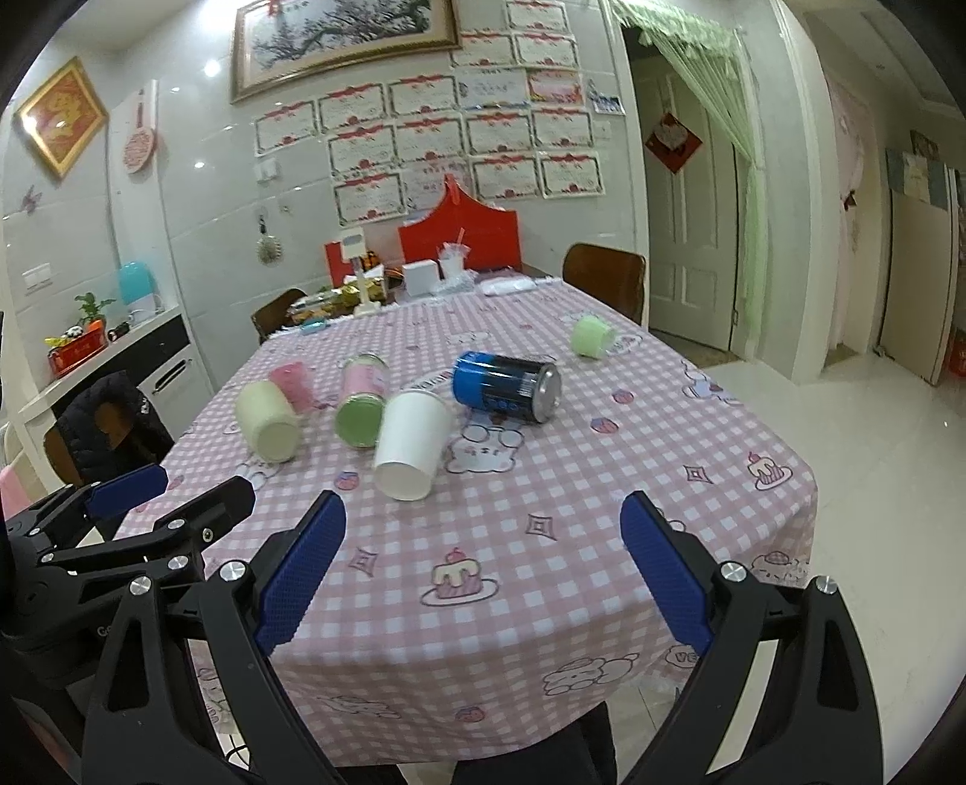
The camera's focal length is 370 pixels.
[request] If the small green cup near <591, 336> tows the white paper cup near <417, 418> behind it, which way is the pair heading in the image, left or right?
1. right 2. left
[reply] 1. right
[request] If this picture were rotated 180 degrees, would the pink cup near <290, 377> end up to the right or left of the small green cup near <591, 336>?
1. right 2. left
[reply] 1. right
